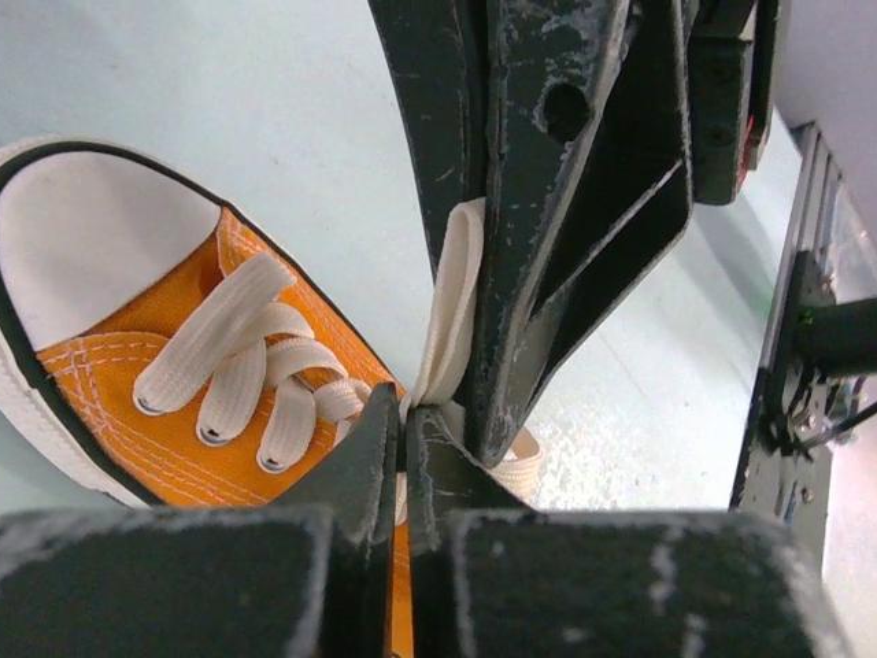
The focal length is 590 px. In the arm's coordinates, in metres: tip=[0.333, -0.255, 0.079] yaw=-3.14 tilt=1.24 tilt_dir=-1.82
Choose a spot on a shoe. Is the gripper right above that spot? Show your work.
Shoe: at (161, 350)
Where the gripper would land: (404, 400)
Offset right in the picture ~ -0.054 m
Offset up in the picture ~ 0.010 m
Picture right, in the arm's axes = (cos(yaw), sin(yaw)) = (cos(-3.14), sin(-3.14)) = (-1.000, -0.002)
Picture up, in the arm's axes = (-sin(yaw), cos(yaw)) = (0.002, -1.000)
Move = offset right * picture right + offset up * picture up = -0.054 * (-1.000, -0.002) + 0.010 * (0.002, -1.000) = (0.054, -0.010) m
New position = tip + move = (0.333, -0.255) + (0.054, -0.010) = (0.387, -0.265) m
Distance to move = sqrt(0.054**2 + (-0.010)**2) = 0.055 m
Lined up (within 0.02 m)? 0.055 >= 0.02, so no
